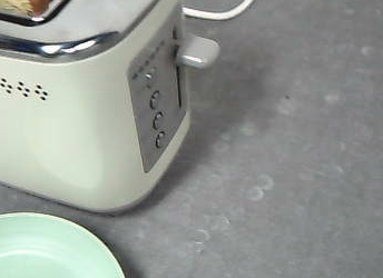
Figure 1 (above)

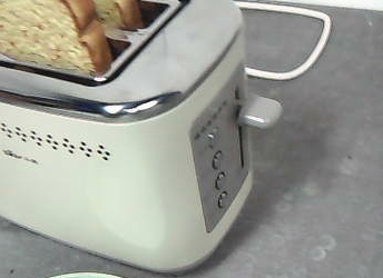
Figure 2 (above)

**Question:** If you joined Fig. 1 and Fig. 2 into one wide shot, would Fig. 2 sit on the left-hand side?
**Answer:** Yes.

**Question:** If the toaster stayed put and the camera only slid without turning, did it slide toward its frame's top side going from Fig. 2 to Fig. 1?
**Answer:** No.

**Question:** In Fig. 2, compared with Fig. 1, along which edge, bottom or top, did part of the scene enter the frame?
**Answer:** Top.

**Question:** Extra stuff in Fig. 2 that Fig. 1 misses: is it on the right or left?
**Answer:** Left.

